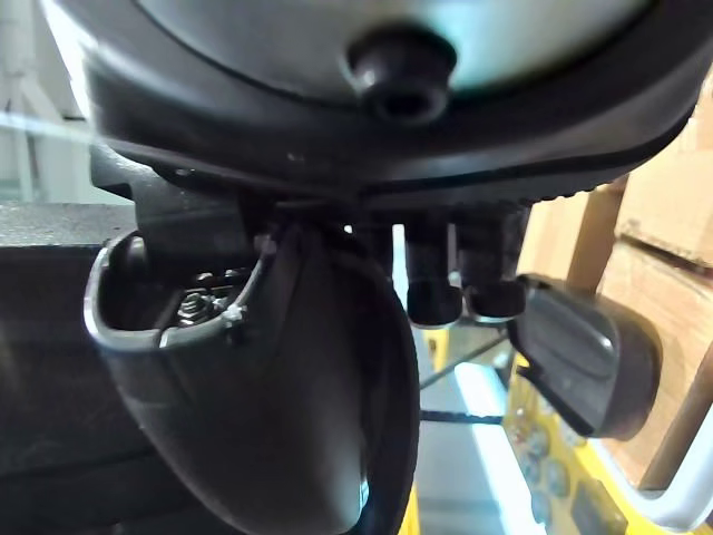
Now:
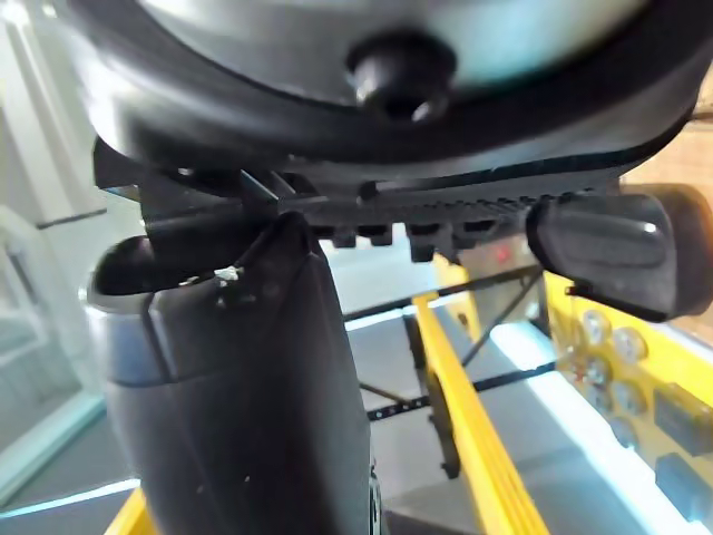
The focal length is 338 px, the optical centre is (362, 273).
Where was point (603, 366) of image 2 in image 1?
[543, 439]
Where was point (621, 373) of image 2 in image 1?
[556, 453]
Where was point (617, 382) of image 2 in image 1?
[550, 460]
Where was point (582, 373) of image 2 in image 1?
[522, 438]
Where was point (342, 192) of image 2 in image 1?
on the gripper
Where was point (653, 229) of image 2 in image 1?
[609, 345]
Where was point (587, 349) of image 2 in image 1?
[535, 417]
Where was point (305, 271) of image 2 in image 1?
on the gripper
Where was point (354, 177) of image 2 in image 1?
on the gripper
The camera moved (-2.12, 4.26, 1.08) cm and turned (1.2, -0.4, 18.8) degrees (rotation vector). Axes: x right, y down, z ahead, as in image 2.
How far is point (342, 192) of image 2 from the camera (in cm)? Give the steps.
Same point in image 1: it moves with the camera, so can't triangulate
Estimated depth ≈ 7.1 cm
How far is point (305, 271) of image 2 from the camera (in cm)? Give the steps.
Same point in image 1: it moves with the camera, so can't triangulate
Estimated depth ≈ 7.1 cm
